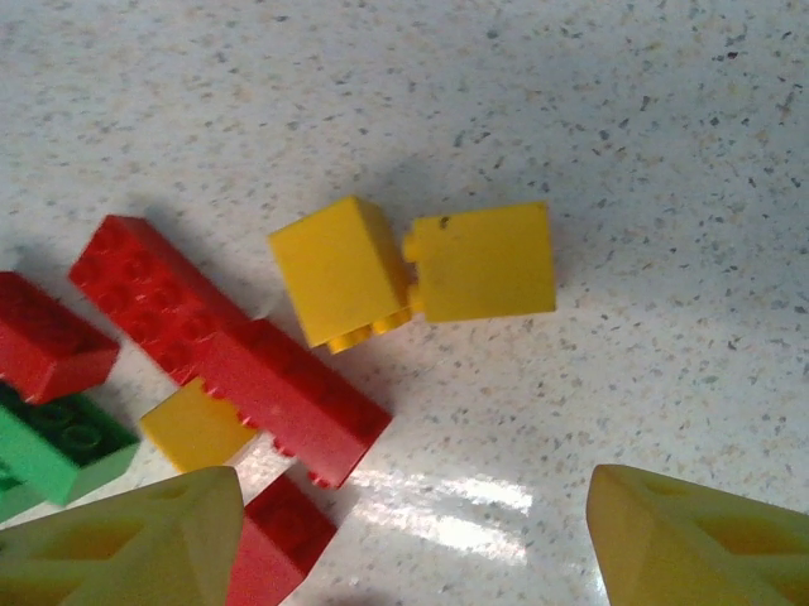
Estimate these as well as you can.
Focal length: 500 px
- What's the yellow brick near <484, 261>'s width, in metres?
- around 0.039 m
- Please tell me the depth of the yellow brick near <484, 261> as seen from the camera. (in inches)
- around 5.6 in
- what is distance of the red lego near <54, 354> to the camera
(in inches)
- around 7.1 in
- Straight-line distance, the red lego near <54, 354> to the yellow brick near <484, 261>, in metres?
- around 0.160 m
